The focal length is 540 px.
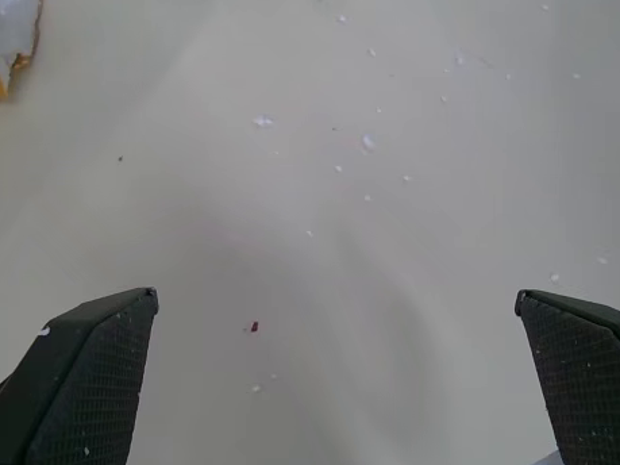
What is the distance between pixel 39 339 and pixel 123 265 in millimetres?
97

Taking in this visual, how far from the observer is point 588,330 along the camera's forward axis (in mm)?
81

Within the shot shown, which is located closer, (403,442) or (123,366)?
(123,366)

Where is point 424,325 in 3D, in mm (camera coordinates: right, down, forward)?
(38, 31, 176)

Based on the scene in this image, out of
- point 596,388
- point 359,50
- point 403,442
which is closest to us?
point 596,388

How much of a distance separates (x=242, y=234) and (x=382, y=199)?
0.052 metres

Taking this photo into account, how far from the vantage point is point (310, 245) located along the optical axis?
0.596ft

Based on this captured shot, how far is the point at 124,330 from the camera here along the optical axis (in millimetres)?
85

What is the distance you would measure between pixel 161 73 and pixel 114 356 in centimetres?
14.8

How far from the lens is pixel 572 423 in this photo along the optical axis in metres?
0.086

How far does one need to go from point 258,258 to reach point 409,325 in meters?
0.054

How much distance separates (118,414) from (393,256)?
0.122m

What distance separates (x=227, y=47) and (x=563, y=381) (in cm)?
17.3

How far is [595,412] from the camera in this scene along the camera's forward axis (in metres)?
0.079

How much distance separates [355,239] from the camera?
185 mm

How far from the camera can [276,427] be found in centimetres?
15.4

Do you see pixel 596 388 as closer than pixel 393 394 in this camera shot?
Yes

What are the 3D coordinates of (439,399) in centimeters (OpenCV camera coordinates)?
(4.1, 5.3, 16.7)

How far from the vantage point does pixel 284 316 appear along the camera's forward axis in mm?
169

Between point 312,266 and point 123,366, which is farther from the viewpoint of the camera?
point 312,266

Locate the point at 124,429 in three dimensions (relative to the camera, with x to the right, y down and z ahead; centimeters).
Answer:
(-2.9, 3.1, 8.2)

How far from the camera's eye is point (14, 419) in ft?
0.191

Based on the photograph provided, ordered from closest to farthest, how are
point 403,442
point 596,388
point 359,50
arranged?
point 596,388
point 403,442
point 359,50
